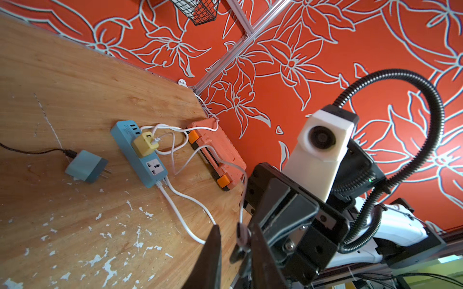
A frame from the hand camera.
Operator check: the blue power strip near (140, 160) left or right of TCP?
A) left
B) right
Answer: A) left
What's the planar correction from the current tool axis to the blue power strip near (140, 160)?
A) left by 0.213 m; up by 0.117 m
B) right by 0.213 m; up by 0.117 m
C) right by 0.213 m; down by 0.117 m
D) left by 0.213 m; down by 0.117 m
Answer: D) left by 0.213 m; down by 0.117 m
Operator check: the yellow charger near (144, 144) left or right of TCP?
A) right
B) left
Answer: B) left
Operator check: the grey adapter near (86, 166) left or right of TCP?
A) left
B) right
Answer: A) left
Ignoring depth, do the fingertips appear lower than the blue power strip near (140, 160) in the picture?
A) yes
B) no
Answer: A) yes
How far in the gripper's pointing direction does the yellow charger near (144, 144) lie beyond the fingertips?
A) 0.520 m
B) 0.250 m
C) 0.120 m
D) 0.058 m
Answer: B) 0.250 m
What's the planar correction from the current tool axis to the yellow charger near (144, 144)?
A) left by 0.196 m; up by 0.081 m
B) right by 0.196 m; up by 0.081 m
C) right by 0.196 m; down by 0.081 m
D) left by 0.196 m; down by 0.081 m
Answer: D) left by 0.196 m; down by 0.081 m
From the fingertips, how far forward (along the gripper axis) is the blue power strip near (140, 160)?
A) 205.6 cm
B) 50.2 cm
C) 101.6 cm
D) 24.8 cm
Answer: D) 24.8 cm
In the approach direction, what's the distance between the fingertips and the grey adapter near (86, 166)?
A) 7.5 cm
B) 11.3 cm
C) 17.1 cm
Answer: C) 17.1 cm
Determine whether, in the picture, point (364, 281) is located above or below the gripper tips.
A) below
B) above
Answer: A) below
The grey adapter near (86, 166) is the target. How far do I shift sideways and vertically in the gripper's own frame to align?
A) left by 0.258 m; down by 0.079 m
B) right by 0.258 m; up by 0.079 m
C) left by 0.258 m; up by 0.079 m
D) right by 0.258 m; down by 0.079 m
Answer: A) left by 0.258 m; down by 0.079 m
